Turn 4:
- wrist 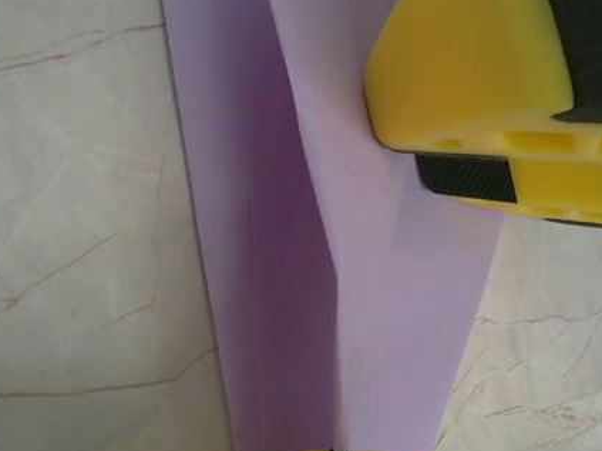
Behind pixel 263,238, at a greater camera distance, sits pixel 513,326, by 4.5 centimetres.
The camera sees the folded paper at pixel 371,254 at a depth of 12.2 centimetres.
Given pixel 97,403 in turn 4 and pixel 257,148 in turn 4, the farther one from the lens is pixel 257,148 in turn 4.
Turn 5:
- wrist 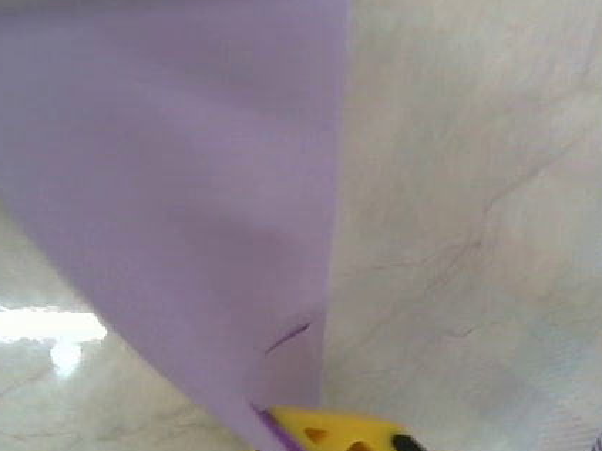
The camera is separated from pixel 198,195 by 13.9 centimetres.
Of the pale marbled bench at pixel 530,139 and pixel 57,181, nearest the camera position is pixel 57,181.
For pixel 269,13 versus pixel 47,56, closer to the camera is pixel 47,56.
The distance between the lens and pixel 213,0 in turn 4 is 10.5 centimetres.
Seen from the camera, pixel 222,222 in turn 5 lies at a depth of 14.7 centimetres.
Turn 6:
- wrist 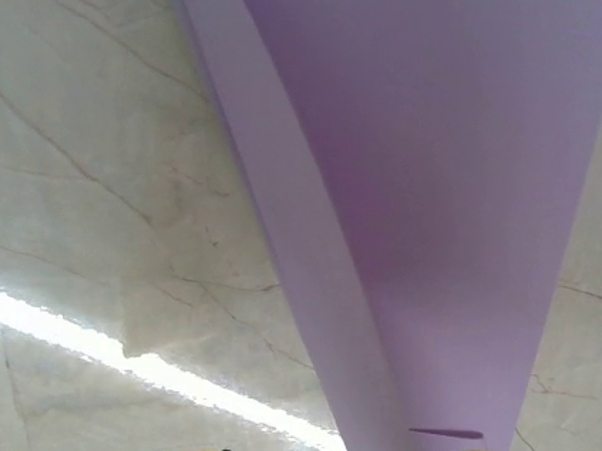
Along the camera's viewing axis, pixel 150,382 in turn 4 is 8.4 centimetres out.
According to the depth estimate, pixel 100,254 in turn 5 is 12.9 centimetres from the camera.
